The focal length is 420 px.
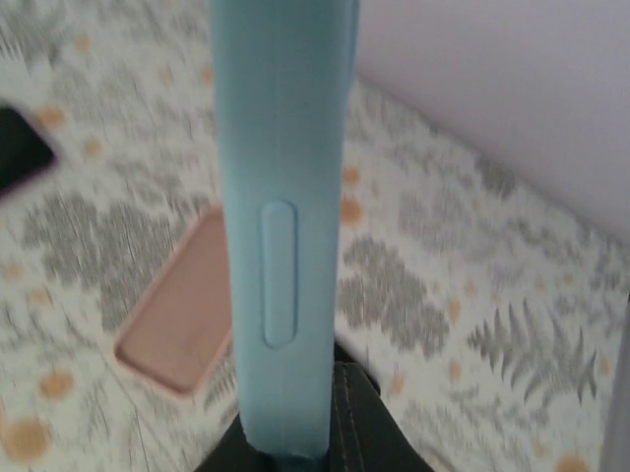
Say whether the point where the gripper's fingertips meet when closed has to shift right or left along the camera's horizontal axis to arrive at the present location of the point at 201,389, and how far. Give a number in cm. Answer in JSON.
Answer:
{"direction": "left", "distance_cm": 8.9}

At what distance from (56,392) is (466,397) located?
1.120 feet

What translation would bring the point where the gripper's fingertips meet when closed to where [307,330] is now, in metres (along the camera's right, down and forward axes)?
(0.000, -0.023, -0.042)

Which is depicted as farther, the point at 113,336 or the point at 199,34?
the point at 199,34

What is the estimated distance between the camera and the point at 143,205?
1.167 feet

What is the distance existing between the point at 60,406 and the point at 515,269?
1.416 feet

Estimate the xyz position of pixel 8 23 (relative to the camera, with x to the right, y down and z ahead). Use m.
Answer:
(-0.273, -0.190, 0.367)

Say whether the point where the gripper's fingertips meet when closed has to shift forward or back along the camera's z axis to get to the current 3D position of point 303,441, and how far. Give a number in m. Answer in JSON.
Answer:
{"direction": "back", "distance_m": 0.035}

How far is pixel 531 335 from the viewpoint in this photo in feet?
1.412

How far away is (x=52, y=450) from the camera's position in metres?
0.288

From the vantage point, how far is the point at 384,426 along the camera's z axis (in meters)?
0.064

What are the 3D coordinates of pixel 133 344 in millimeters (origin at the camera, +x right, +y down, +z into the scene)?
(-140, 84, 319)

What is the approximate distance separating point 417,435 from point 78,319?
29.6cm

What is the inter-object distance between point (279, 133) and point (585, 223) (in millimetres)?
552

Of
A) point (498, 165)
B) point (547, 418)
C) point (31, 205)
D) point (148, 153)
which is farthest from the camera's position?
point (498, 165)

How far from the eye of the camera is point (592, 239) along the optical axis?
0.493 meters

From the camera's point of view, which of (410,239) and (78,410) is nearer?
(78,410)

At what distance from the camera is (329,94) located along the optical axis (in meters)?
0.046

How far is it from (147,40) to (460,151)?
344mm

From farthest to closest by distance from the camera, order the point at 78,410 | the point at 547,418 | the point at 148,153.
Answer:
the point at 547,418
the point at 148,153
the point at 78,410

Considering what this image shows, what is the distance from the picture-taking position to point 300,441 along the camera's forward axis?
0.060 meters

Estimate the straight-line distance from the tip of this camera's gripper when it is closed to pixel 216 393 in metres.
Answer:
0.263

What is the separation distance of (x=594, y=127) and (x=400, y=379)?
292mm

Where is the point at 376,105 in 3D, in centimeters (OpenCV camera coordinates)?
(6.6, -14.1, 45.9)

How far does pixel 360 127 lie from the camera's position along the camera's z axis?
0.444 meters

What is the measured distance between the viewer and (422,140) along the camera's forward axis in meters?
0.463

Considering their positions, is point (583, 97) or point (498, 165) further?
point (498, 165)
